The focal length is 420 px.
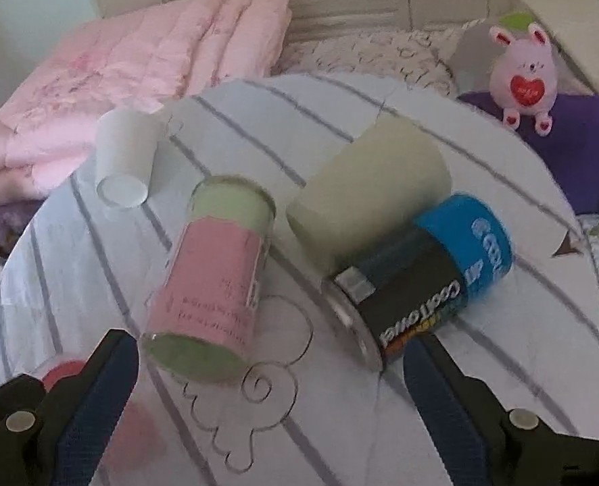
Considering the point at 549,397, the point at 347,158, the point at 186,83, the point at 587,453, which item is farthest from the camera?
the point at 186,83

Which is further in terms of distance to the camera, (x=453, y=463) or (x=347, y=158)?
(x=347, y=158)

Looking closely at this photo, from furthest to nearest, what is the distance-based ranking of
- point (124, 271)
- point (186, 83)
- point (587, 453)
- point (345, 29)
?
1. point (345, 29)
2. point (186, 83)
3. point (124, 271)
4. point (587, 453)

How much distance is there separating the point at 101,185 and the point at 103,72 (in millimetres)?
930

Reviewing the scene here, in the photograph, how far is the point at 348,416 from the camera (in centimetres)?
23.3

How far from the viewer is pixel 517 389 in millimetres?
219

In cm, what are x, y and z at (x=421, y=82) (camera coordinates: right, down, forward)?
(38.0, -48.5, 117.4)

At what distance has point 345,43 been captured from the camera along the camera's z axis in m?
1.451

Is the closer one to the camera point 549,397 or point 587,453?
point 587,453

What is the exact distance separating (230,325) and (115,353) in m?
0.138

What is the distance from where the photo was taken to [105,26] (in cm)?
137.9

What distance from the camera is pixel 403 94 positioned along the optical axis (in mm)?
426

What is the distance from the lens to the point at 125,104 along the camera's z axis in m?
0.929

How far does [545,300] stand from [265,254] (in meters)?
0.200

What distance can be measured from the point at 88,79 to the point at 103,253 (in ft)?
3.158

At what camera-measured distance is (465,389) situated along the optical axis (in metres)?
0.085

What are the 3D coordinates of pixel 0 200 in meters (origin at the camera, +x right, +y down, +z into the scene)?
(-0.909, -0.125, 1.033)

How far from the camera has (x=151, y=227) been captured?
0.368m

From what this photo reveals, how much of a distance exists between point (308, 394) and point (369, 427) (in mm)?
44

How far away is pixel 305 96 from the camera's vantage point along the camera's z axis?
45.6 cm

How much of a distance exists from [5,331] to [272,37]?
1181 millimetres

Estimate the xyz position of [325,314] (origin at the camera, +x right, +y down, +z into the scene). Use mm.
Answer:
(18, 48, 281)

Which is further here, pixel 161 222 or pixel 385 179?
pixel 161 222
